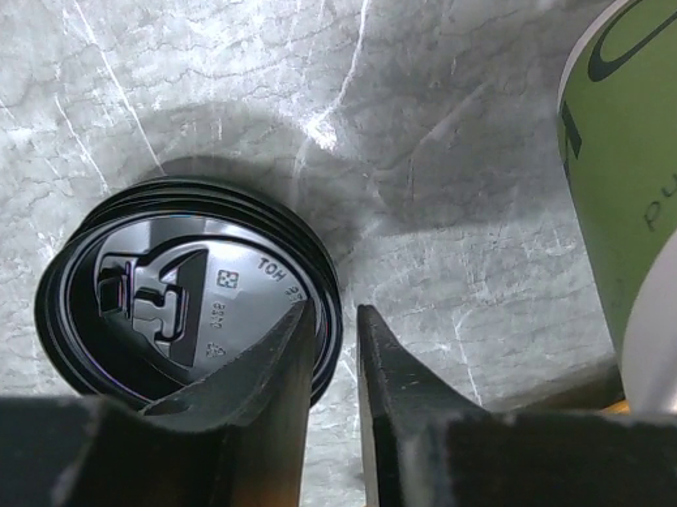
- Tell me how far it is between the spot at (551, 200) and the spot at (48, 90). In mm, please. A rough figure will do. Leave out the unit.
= 160
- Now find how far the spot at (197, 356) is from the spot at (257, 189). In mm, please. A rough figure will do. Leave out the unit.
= 62
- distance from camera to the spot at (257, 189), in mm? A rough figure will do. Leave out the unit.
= 168
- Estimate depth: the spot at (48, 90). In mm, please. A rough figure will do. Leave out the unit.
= 160
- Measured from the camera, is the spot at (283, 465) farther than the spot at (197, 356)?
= no
